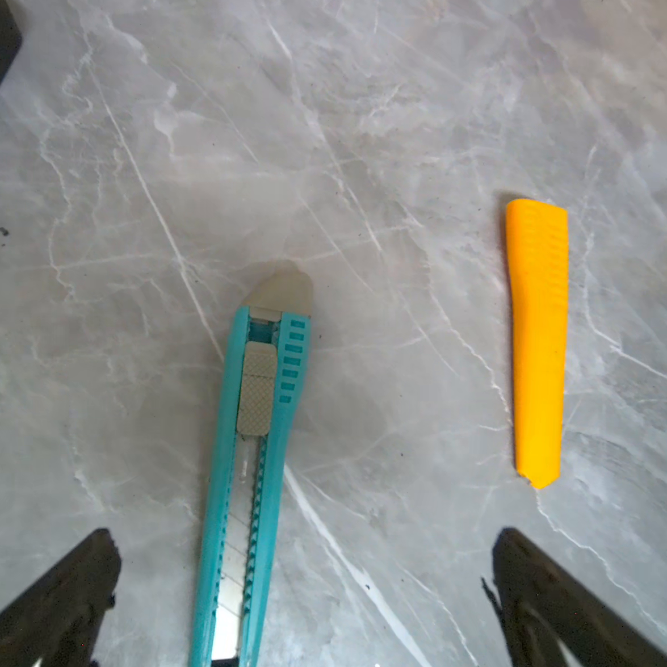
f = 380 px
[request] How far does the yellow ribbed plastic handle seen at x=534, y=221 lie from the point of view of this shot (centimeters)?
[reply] Roughly 20.5 cm.
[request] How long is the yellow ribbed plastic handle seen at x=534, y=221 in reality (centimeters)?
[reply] 14.0 cm or so.
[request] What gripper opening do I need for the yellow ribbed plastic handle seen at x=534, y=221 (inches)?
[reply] Something like 1.0 in.
